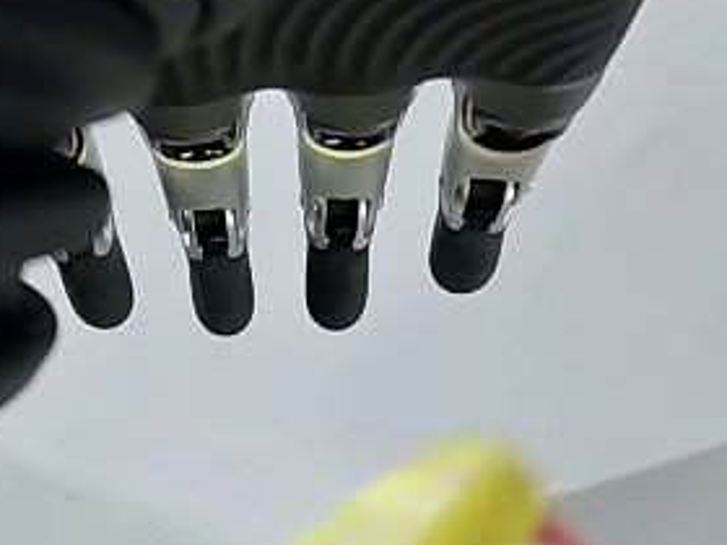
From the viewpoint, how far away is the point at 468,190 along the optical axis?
15.2 cm

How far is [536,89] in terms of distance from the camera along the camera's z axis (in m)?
0.101

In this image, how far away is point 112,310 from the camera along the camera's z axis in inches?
7.26

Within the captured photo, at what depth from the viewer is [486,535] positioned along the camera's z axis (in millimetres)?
112

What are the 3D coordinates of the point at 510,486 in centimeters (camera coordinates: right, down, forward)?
(2.1, 3.1, 11.7)

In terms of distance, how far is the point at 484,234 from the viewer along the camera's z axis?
17.0 cm

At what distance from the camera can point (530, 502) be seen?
0.118 m

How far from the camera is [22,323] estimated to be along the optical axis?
0.065 metres

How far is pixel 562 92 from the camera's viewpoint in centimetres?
10.5

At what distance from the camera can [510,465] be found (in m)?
0.119

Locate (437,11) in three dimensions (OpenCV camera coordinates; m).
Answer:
(0.007, -0.024, 0.085)
